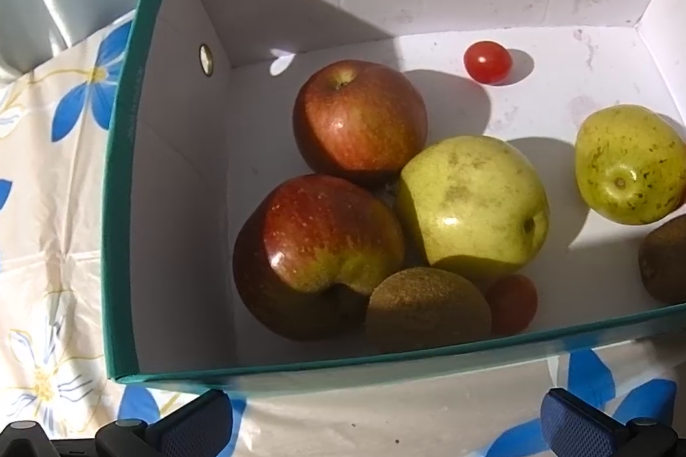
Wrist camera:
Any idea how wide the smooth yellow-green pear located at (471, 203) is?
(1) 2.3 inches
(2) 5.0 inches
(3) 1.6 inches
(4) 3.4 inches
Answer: (1)
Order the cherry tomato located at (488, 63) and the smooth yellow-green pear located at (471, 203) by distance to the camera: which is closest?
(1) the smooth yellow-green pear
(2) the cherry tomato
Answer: (1)
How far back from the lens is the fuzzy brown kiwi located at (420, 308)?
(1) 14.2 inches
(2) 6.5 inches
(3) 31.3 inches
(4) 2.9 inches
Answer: (2)
